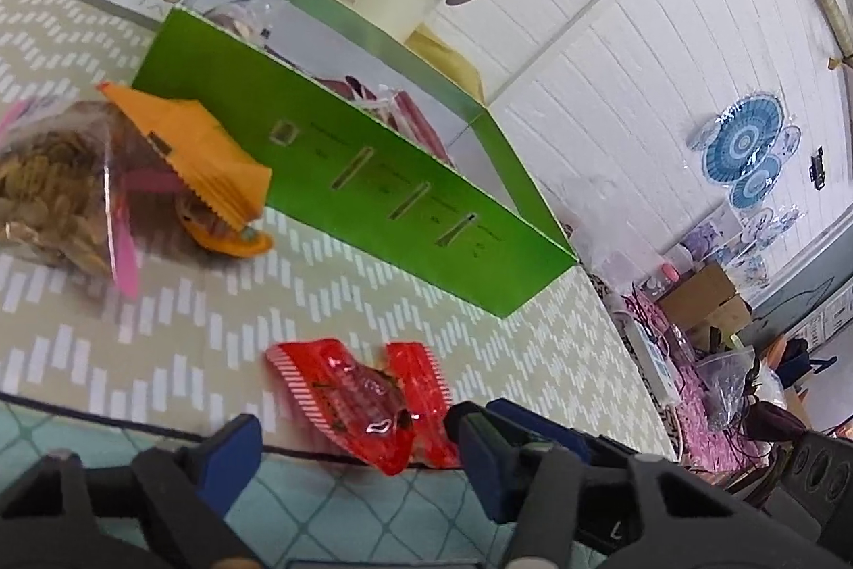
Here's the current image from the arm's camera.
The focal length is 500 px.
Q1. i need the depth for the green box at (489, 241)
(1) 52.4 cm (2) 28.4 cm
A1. (2) 28.4 cm

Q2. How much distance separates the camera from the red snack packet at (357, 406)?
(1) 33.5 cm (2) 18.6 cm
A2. (2) 18.6 cm

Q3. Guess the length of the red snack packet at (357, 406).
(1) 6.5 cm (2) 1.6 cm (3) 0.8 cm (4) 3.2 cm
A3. (1) 6.5 cm

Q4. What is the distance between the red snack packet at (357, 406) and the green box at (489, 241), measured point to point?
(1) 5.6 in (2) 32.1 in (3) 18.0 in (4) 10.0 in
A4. (1) 5.6 in

